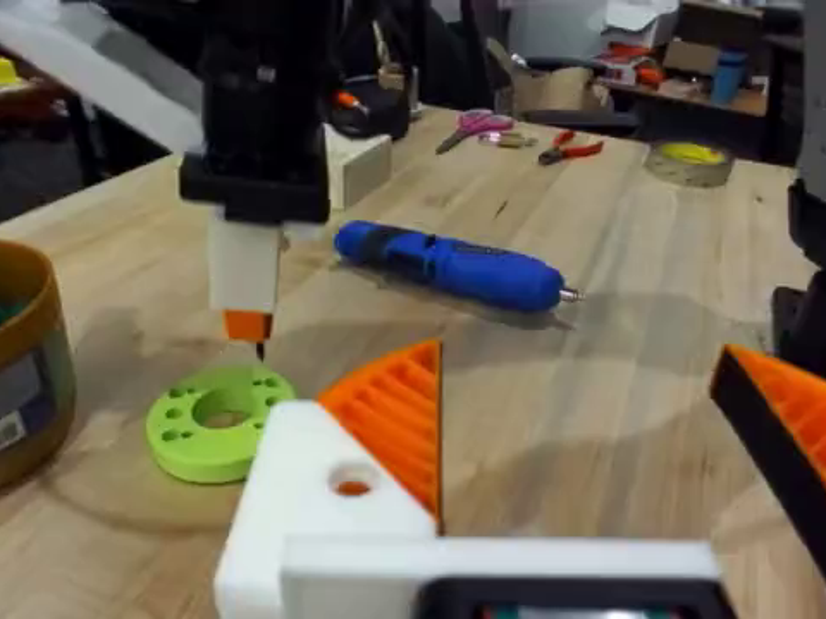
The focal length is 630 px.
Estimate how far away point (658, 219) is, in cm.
69.6
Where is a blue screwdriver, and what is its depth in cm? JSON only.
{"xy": [501, 277], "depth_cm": 50.0}
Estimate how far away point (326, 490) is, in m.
0.128
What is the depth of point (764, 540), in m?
0.343
